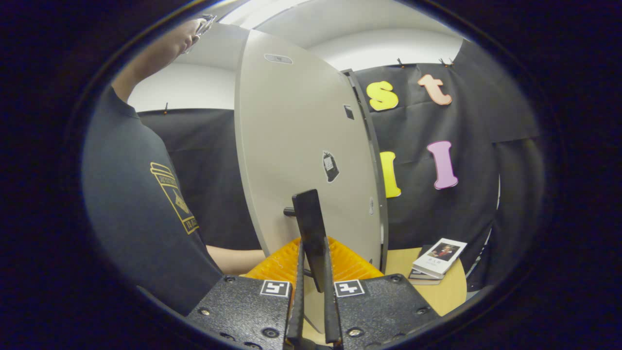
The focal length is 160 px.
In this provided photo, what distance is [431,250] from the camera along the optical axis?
44.5 centimetres

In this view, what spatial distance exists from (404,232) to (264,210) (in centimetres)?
87.2

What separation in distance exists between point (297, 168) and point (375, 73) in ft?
3.495

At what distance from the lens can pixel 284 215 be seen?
15.0 cm

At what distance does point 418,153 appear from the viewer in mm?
688

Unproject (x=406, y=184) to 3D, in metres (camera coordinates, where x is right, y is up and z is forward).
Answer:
(0.510, -0.037, 0.728)

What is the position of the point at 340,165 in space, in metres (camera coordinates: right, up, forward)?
(0.047, 0.025, 0.254)

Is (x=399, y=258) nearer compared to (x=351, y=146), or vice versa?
(x=351, y=146)

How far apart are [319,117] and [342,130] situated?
72 mm

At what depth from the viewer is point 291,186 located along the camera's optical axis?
0.164 meters

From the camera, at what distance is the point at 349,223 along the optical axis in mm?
253

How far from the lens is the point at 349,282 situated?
0.067 meters

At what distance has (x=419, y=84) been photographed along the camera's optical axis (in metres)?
0.594

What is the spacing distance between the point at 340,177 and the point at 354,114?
0.725ft

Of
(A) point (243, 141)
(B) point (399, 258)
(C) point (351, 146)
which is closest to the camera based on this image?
(A) point (243, 141)

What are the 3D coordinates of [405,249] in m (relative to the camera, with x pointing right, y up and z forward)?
(0.505, -0.434, 0.650)

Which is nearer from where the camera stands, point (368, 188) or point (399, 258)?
point (368, 188)

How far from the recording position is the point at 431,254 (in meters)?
0.415

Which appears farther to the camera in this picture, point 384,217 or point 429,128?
point 429,128

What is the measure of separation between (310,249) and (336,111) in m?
0.275

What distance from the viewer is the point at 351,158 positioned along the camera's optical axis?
0.292m

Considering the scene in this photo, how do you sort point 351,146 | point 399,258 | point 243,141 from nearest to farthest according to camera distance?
point 243,141
point 351,146
point 399,258

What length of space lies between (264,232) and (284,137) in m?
0.113
